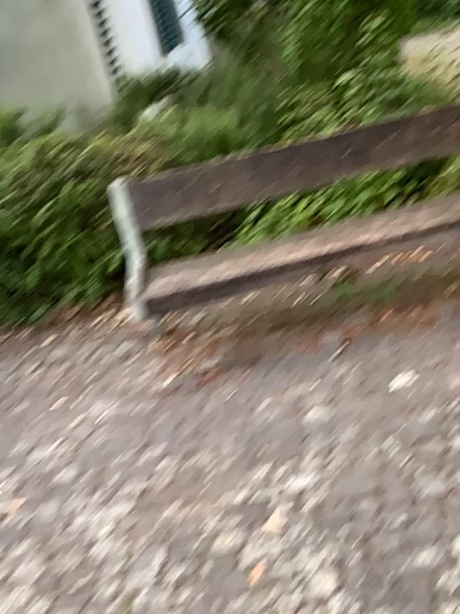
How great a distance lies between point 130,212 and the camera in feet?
14.3

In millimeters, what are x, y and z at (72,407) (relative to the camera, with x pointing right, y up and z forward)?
(-606, -383, 4100)

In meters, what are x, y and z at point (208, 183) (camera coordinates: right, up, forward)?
(-0.09, 0.53, 4.40)

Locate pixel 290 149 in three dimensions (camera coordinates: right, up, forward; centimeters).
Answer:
(26, 68, 443)

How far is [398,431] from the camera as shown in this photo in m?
3.25

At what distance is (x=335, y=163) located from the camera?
4.39 metres

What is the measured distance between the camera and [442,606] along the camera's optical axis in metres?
2.39

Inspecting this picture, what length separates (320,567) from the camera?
2.65m

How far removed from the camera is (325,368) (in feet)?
12.8

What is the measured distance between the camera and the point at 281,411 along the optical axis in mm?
3604

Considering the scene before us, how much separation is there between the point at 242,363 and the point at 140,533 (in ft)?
4.00

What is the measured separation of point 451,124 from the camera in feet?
14.7

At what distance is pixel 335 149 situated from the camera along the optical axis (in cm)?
444
